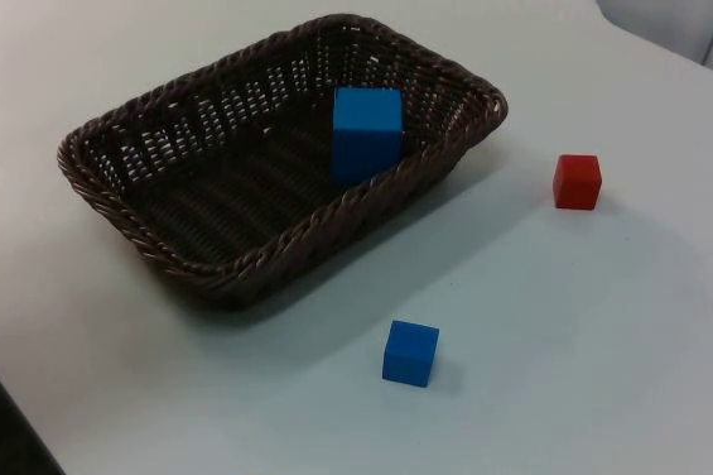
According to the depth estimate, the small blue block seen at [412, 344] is 46.1 centimeters from the camera.
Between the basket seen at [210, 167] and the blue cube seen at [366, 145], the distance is 13.1 centimeters.
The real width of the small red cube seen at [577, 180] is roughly 3.5 centimeters.
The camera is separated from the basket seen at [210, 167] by 61.1 centimeters.
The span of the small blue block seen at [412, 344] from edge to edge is 2.9 centimeters.
